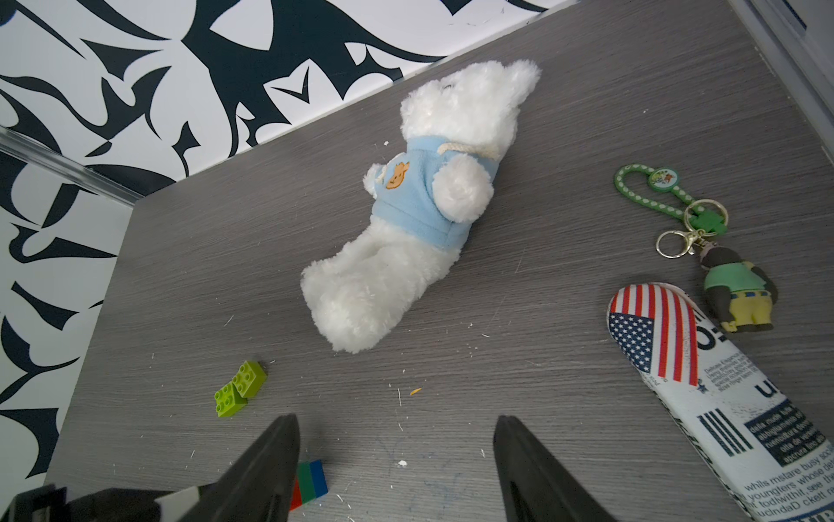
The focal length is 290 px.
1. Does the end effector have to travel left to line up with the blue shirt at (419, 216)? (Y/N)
N
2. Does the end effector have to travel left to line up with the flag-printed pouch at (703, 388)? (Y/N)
N
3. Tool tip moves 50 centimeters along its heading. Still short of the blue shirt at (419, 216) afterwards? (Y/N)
N
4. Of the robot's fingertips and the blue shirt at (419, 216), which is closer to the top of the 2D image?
The blue shirt at (419, 216)
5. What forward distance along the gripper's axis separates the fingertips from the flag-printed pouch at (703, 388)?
Approximately 8.1 centimeters
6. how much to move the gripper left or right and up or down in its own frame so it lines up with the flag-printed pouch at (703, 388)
Right 20.5 centimeters, down 7.2 centimeters
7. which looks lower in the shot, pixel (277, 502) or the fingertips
Pixel (277, 502)
